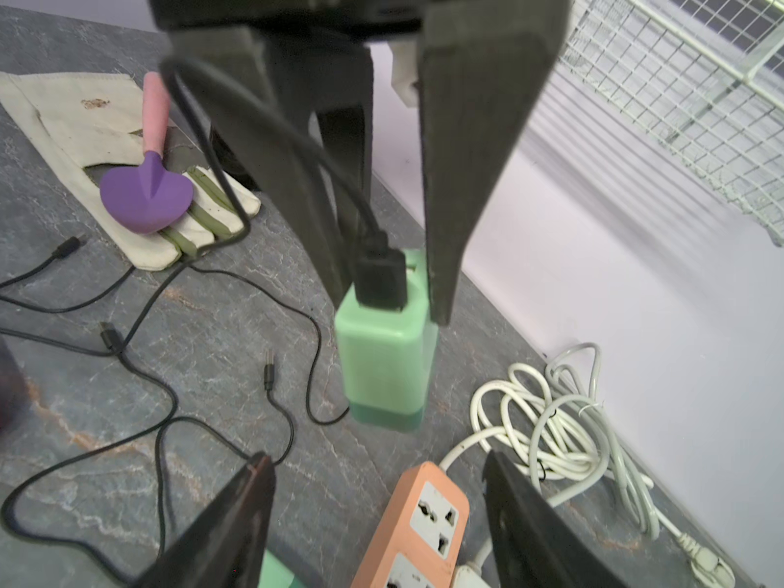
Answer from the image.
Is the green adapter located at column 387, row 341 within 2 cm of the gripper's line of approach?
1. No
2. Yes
1.
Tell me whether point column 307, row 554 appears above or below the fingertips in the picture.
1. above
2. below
2.
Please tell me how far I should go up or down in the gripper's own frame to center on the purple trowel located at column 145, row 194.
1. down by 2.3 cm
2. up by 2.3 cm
2.
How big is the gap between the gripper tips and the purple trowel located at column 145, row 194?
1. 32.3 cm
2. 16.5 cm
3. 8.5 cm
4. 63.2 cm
1.
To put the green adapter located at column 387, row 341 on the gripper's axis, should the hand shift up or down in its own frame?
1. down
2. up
2.
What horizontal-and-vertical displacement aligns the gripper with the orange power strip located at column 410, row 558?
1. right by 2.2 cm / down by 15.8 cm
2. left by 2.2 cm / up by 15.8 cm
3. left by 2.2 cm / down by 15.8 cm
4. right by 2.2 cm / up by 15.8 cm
1.
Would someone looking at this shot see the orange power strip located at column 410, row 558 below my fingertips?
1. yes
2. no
1.
